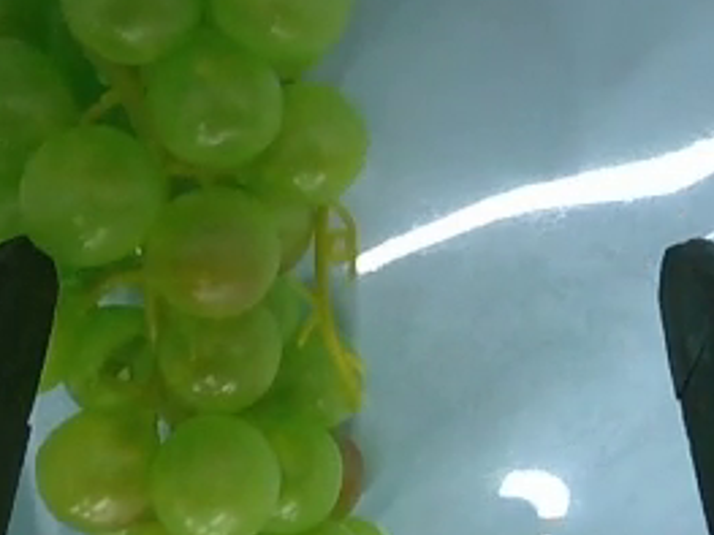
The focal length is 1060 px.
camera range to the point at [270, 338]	0.16 m
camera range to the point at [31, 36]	0.15 m
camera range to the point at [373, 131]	0.18 m
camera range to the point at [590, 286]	0.19 m
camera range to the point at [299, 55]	0.14 m
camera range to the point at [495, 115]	0.17 m
